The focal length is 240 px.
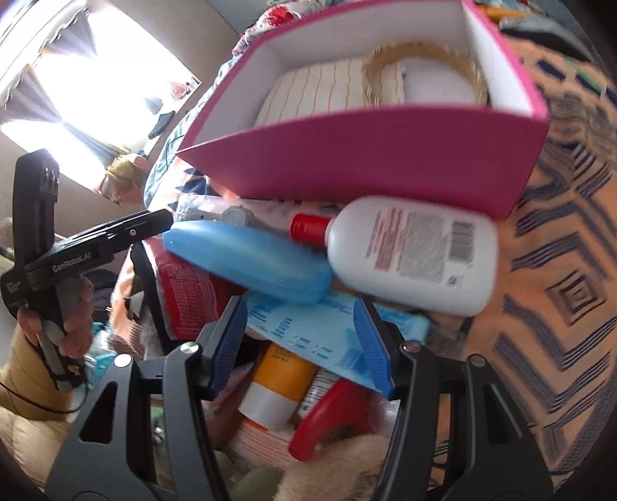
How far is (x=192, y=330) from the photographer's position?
5.32 inches

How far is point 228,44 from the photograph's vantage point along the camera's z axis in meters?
1.88

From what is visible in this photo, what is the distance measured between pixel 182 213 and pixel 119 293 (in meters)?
0.33

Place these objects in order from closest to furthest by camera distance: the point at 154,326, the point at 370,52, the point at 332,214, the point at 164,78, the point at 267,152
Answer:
1. the point at 154,326
2. the point at 267,152
3. the point at 332,214
4. the point at 370,52
5. the point at 164,78

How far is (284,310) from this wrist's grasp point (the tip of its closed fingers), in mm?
37

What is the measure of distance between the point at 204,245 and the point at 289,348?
0.09 m

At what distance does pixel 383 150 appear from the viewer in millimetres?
123

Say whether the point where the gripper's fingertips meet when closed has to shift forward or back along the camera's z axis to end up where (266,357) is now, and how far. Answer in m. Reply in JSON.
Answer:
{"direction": "forward", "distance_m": 0.025}

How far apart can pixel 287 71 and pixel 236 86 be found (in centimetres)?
12.1

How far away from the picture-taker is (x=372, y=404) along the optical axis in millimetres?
105

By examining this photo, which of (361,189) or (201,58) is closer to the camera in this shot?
(361,189)

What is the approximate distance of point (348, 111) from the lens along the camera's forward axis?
104 mm

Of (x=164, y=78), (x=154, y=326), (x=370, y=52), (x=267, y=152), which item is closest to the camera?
(x=154, y=326)

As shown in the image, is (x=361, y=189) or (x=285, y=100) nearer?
(x=361, y=189)

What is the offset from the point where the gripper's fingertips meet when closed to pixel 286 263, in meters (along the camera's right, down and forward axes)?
(-0.009, -0.023, 0.022)

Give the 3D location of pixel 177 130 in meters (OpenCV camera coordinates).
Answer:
(-0.586, -0.536, 0.948)

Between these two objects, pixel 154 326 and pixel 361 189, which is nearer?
pixel 154 326

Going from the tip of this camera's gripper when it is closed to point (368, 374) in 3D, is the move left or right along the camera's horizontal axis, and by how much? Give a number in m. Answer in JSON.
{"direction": "right", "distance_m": 0.037}

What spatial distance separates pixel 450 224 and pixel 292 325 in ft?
0.40

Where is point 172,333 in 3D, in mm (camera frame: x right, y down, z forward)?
(-78, 57, 124)

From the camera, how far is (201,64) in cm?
177.9

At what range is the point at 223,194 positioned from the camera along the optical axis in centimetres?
30.9

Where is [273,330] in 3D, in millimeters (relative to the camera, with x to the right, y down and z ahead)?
(-18, 61, 154)

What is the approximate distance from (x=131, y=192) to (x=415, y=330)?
2.23 m

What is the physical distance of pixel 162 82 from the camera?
1.74 metres

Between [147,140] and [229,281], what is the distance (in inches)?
99.64

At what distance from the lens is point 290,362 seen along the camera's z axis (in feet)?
0.47
